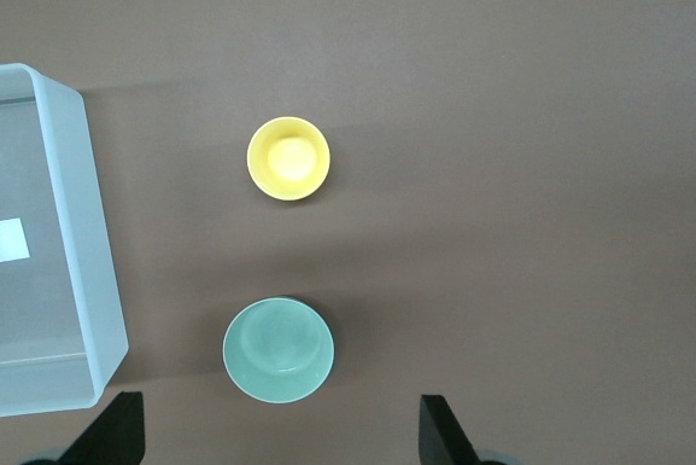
Give me the width of the bowl at (279, 343), please. (in inches) Tell me briefly.
Answer:
About 4.9 inches, judging by the image.
